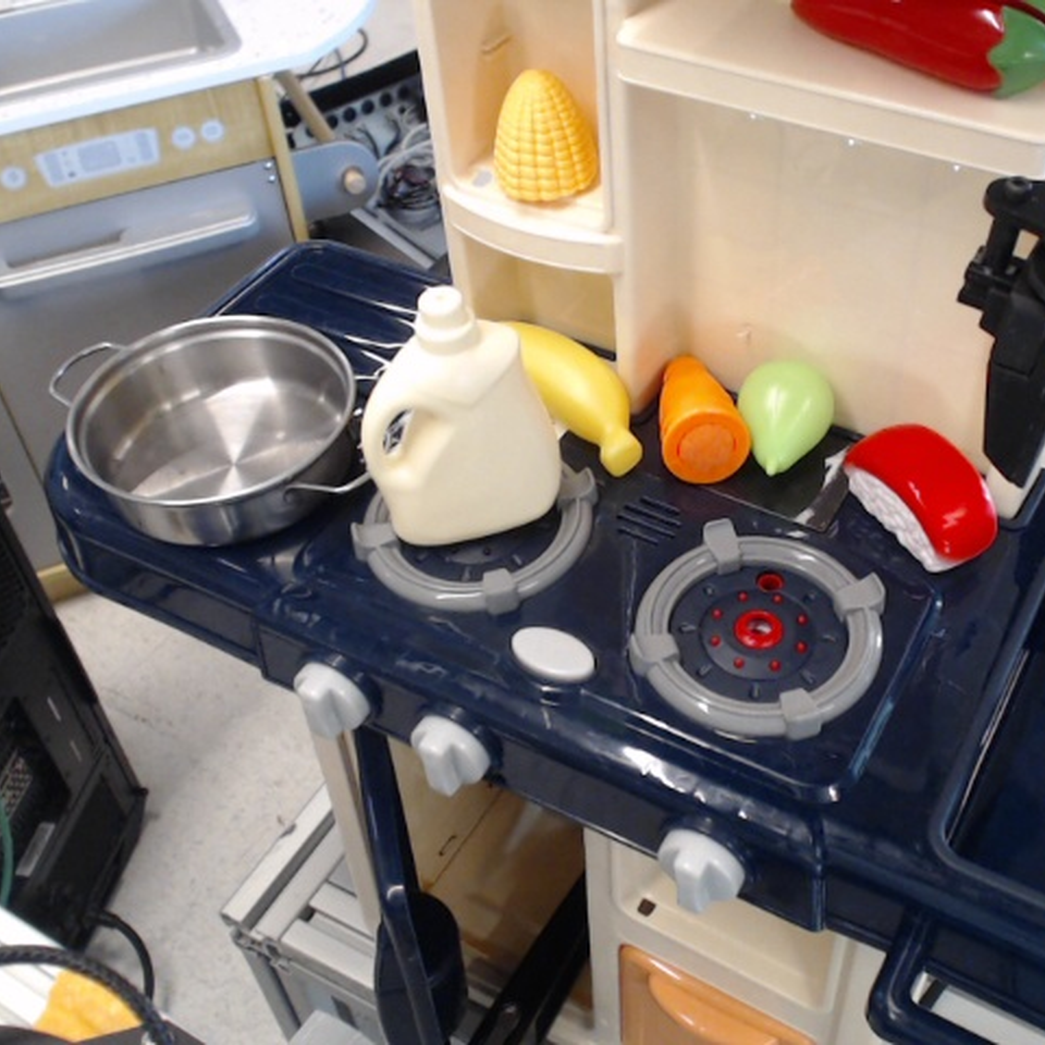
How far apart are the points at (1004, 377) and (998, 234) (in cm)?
3.1
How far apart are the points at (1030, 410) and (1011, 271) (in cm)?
3.1
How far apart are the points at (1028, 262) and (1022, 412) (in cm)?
3.4
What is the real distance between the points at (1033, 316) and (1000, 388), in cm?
2.1
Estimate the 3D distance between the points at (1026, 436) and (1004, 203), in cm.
5.4
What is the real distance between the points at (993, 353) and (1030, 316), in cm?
1.4
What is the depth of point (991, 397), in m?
0.295
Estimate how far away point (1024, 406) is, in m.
0.292
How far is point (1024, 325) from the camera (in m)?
0.277
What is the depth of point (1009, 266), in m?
0.288
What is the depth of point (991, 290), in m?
0.287
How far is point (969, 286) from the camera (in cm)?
28.9
